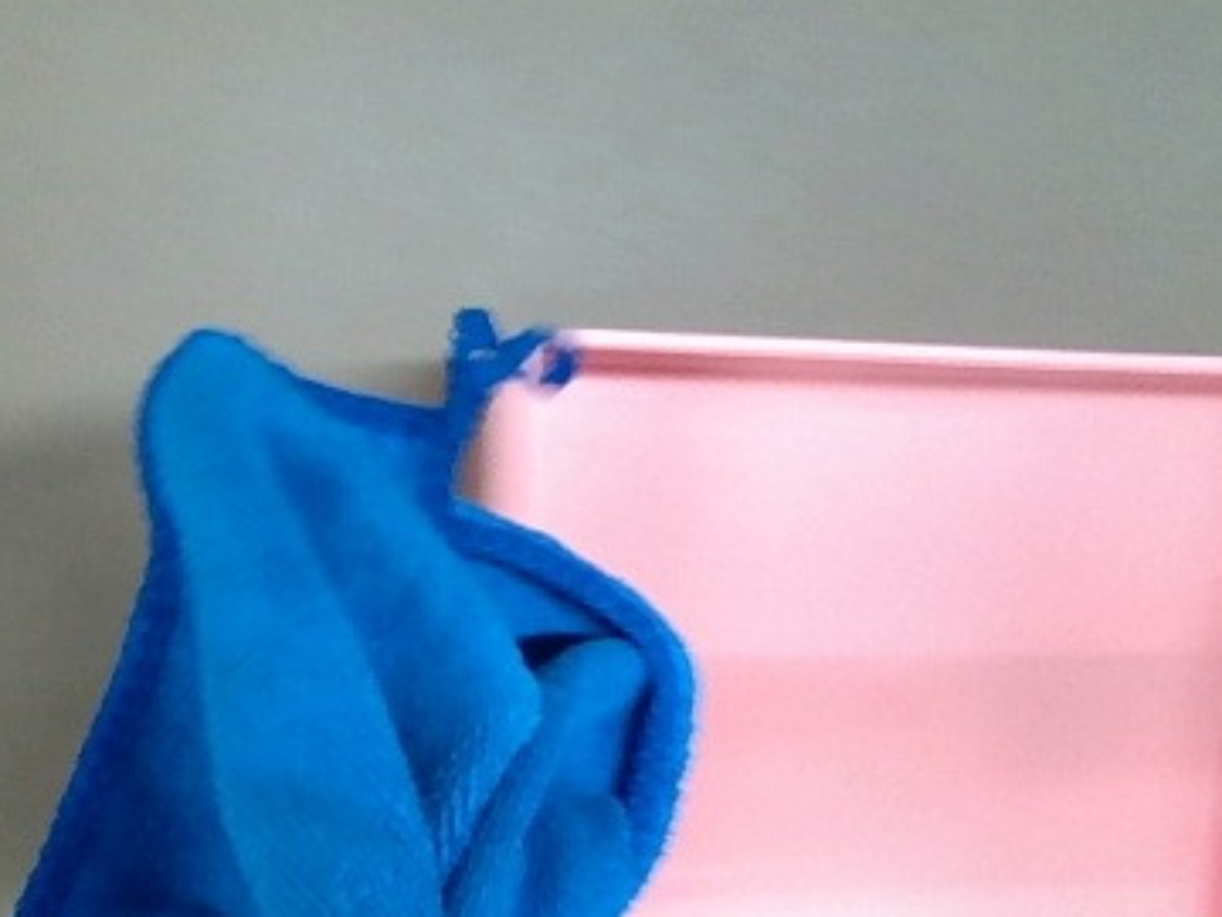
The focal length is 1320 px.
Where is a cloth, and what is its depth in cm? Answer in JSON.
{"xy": [378, 772], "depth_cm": 13.9}
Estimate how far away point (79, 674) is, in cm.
42.5
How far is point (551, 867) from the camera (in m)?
0.170
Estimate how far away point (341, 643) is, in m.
0.149
